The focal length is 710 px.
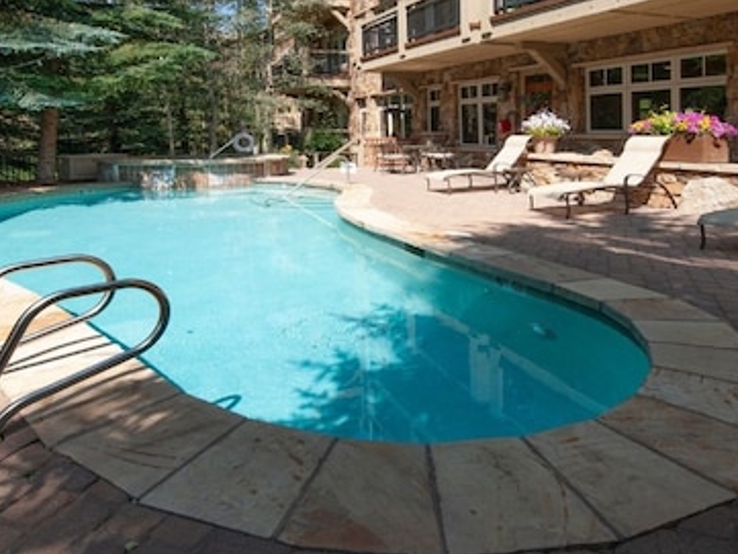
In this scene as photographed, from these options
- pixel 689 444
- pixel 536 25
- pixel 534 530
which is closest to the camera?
pixel 534 530

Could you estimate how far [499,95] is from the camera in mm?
16191

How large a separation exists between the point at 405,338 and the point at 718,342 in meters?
2.47

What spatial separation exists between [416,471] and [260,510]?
2.02 feet

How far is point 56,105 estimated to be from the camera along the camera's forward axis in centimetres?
1426

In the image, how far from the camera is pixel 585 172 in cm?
1143

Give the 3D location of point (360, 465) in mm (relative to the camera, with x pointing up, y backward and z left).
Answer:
(-722, -2698, 30)

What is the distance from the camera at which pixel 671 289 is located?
541cm

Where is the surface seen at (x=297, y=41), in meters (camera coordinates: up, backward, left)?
(7.66, -23.46, 2.33)

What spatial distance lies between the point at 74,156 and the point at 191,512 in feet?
58.1

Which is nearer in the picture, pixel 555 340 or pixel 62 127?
pixel 555 340

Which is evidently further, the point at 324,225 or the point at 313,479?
the point at 324,225

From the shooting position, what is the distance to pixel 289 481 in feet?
8.40

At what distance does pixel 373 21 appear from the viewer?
706 inches

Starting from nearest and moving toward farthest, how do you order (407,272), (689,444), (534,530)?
(534,530)
(689,444)
(407,272)

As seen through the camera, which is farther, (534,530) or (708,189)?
(708,189)

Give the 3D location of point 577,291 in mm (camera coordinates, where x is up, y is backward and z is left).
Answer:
(-111, -5352, -1575)

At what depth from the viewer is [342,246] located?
31.8 ft

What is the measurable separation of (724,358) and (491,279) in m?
2.91

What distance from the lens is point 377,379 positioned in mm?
4953

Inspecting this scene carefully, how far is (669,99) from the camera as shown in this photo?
11805 millimetres

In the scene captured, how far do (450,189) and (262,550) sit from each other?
11.6m

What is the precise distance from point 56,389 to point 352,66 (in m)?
23.1
